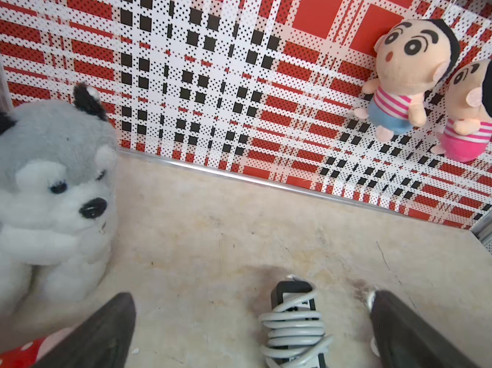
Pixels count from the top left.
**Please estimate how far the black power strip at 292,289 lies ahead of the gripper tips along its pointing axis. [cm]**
15.6 centimeters

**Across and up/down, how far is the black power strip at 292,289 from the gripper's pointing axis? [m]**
Right 0.053 meters, down 0.193 meters

